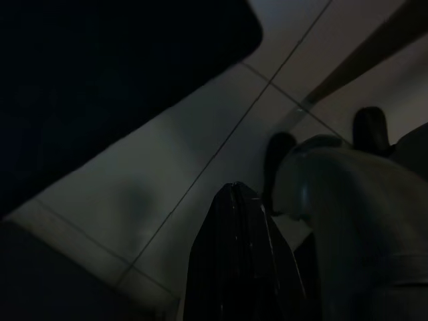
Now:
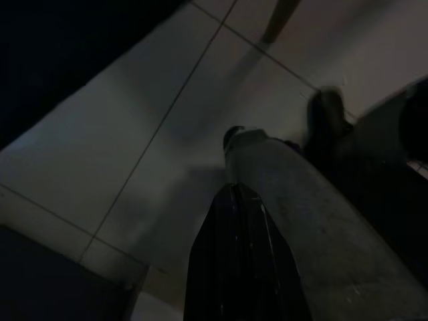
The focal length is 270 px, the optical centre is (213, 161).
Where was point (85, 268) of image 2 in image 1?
[122, 294]
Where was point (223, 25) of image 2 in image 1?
[270, 83]
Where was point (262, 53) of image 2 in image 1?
[306, 112]
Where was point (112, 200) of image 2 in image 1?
[151, 234]
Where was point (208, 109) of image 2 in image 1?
[249, 159]
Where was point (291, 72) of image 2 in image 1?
[331, 131]
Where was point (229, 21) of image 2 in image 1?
[275, 81]
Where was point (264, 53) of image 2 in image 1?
[308, 112]
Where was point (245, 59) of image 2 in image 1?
[288, 116]
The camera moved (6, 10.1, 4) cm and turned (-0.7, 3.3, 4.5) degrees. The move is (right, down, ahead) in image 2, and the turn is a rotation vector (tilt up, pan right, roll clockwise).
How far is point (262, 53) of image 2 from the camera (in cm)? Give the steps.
In image 1: (306, 112)
Lens distortion: small
With the camera's turn undone = (306, 112) rotated by (0.7, -3.3, -4.5) degrees = (285, 103)
Disparity in y = 103 - 53 = 50 px
Pixels from centre = 103 - 161 = -58 px
Depth = (focal length · move down - pixels from centre · move ahead) / disparity = (270 · 10.1 - (-58) · 4) / 50 = (2727 - (-232)) / 50 = 2959 / 50 = 59.2 cm
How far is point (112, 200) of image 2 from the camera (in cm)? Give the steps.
In image 1: (151, 234)
Lens distortion: small
With the camera's turn undone = (151, 234) rotated by (0.7, -3.3, -4.5) degrees = (141, 237)
Disparity in y = 237 - 200 = 37 px
Pixels from centre = 237 - 161 = 76 px
Depth = (focal length · move down - pixels from centre · move ahead) / disparity = (270 · 10.1 - 76 · 4) / 37 = (2727 - 304) / 37 = 2423 / 37 = 65.5 cm
